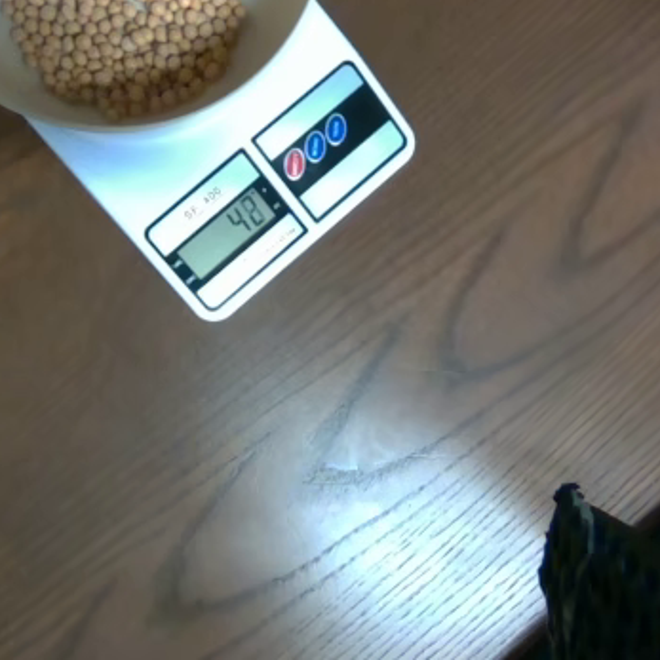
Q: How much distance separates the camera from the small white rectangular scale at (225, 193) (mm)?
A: About 317 millimetres
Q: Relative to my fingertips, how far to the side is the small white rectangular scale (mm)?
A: Left by 18 millimetres
